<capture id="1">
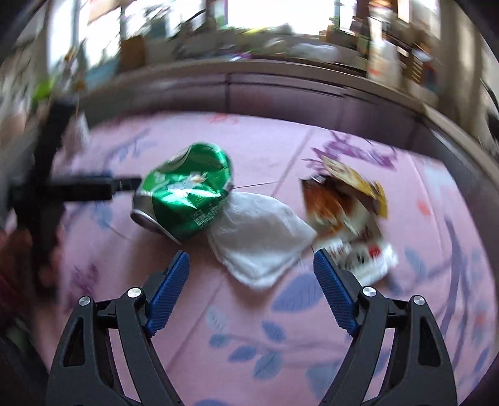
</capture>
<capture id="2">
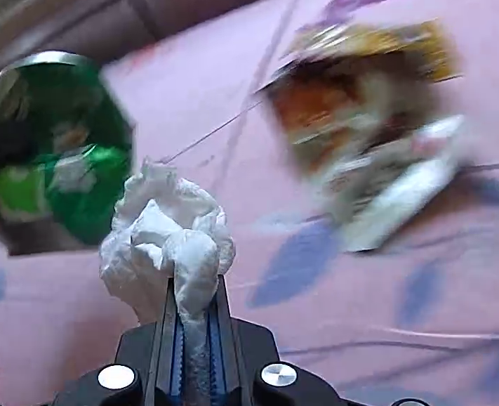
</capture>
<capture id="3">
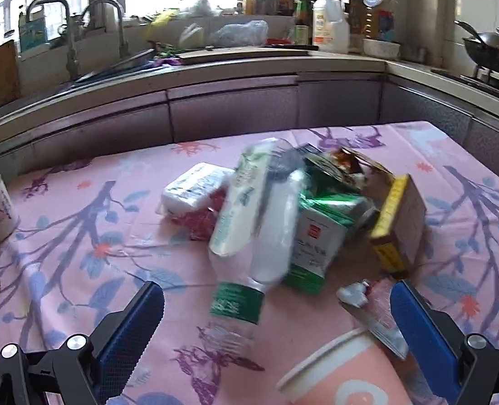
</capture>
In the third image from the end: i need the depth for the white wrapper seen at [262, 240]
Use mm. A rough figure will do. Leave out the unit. 166
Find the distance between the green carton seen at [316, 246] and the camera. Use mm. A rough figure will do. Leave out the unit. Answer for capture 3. 266
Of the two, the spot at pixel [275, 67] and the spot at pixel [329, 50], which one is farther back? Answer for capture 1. spot at pixel [329, 50]
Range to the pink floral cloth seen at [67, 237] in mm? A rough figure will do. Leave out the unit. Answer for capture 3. 335
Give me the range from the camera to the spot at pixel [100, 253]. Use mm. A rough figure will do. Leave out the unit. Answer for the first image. 161
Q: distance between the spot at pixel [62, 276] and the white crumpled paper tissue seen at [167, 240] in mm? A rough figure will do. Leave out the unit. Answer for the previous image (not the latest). 167
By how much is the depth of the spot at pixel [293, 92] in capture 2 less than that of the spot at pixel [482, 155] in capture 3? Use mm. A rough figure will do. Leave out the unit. 363
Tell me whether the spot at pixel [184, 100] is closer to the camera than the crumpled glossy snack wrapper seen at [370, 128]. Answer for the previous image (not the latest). no
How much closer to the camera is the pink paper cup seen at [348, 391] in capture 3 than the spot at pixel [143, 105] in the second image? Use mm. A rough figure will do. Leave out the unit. 230
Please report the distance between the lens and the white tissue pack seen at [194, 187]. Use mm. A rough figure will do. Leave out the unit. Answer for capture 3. 345
